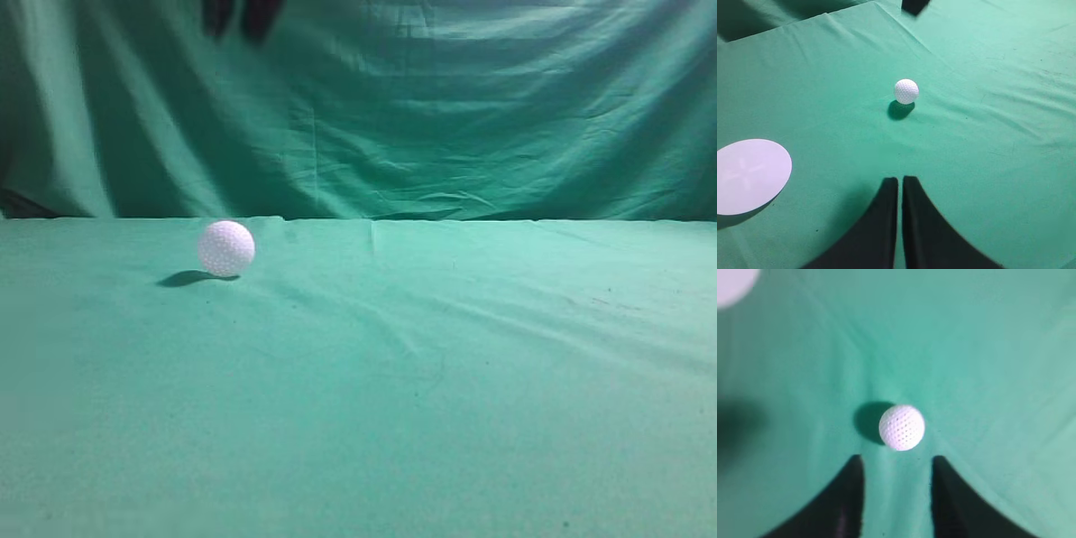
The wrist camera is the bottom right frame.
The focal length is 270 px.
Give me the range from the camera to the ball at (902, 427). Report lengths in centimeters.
24.5 centimeters
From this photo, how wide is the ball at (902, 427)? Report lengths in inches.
1.7 inches
